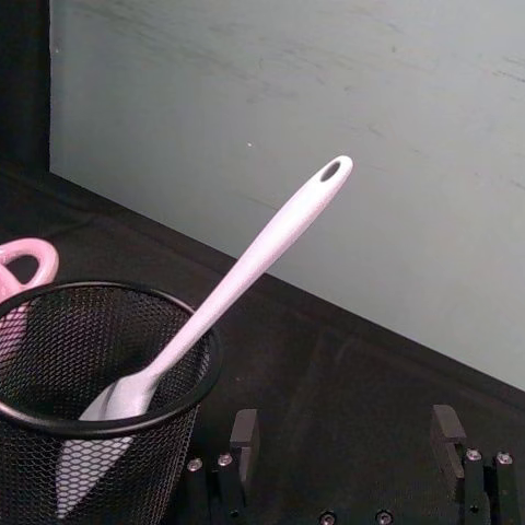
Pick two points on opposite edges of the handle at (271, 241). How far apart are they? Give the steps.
Physical size ≈ 12.4 cm
Endpoints: (151, 376), (348, 157)
Size in the image = √((348 - 151)² + (376 - 157)²) = 295 px
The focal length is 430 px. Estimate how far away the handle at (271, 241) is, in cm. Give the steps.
Depth = focal length × physical size / size in the image = 430 × 12.4 / 295 = 18.1 cm
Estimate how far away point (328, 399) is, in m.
0.33
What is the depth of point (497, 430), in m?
0.35
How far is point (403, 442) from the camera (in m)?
0.31
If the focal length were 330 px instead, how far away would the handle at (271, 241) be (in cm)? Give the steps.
Depth = focal length × physical size / size in the image = 330 × 12.4 / 295 = 13.9 cm
